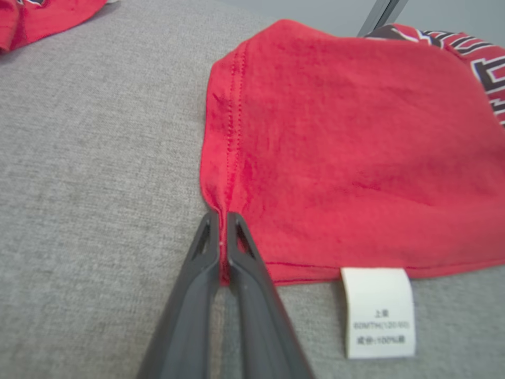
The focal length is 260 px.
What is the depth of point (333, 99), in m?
0.121
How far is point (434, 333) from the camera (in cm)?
10.0
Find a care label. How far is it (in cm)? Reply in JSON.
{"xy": [379, 298], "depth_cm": 9.2}
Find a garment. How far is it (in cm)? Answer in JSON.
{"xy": [374, 174], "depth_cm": 11.6}
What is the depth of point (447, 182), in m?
0.123
